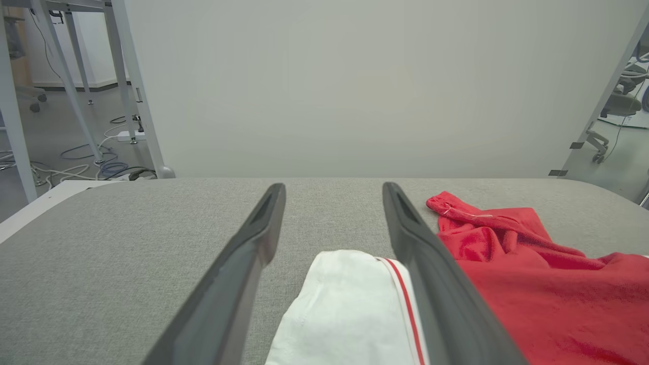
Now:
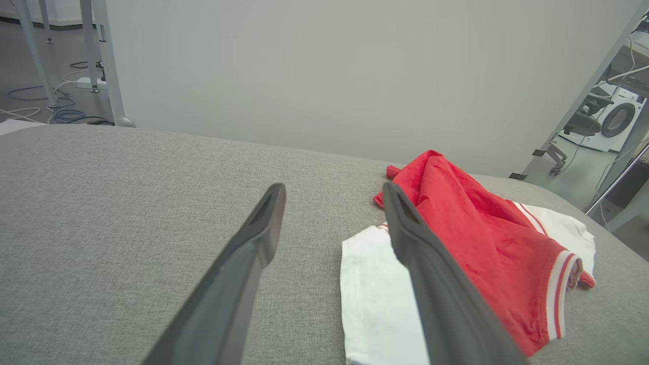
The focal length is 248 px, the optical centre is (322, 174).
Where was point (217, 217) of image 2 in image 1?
hidden
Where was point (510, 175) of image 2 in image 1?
[549, 173]
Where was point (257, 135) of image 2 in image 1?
[284, 167]
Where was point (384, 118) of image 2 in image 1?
[406, 134]
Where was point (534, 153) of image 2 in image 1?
[572, 146]
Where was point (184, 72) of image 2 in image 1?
[213, 119]
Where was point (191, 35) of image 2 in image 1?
[216, 85]
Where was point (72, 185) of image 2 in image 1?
[131, 243]
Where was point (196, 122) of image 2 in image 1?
[227, 163]
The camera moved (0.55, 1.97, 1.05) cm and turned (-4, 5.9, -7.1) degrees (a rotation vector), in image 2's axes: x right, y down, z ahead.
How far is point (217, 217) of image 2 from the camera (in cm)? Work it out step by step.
Same point in image 1: hidden, so can't triangulate
Depth ≈ 25.1 cm
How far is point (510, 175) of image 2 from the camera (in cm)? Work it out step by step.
Same point in image 1: (549, 173)
Lens distortion: too large to triangulate
Depth ≈ 78.6 cm
